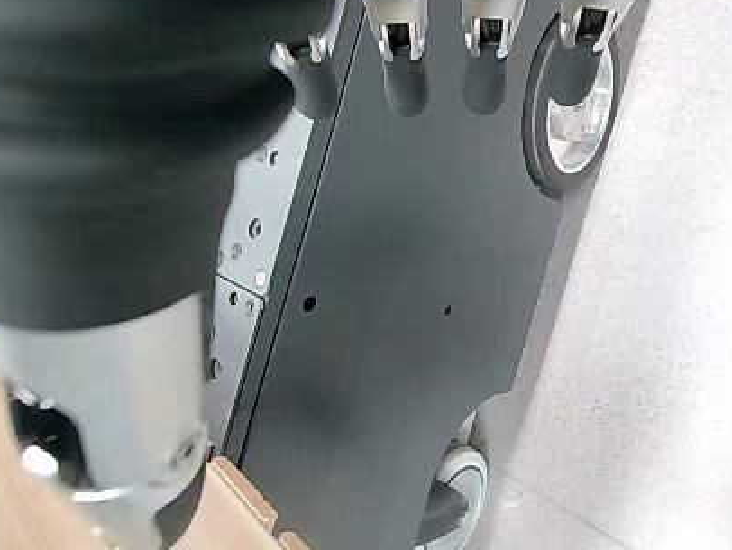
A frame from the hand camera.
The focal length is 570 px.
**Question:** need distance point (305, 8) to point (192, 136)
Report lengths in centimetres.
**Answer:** approximately 1.9 cm

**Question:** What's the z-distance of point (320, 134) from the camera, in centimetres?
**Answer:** approximately 35.2 cm

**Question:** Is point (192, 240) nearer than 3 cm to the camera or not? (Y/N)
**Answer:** N

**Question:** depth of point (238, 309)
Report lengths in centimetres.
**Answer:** approximately 37.0 cm

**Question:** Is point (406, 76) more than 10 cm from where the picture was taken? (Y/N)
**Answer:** Y

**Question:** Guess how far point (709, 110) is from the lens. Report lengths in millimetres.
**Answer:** approximately 542 mm

